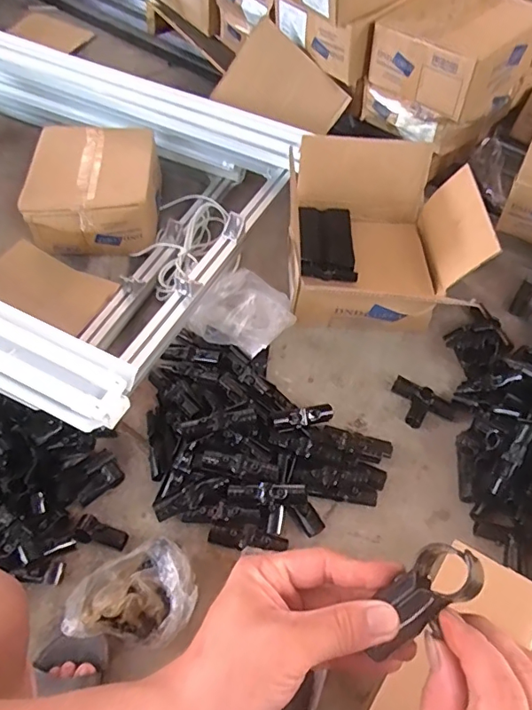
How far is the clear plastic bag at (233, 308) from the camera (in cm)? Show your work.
Opposite edges: (207, 290), (276, 338)
Actual size ≈ 16.8 cm
Size in the image = √((276 − 207)² + (338 − 290)²) = 84 px
Focal length ≈ 500 px
Depth = focal length × actual size / size in the image = 500 × 16.8 / 84 = 100.0 cm
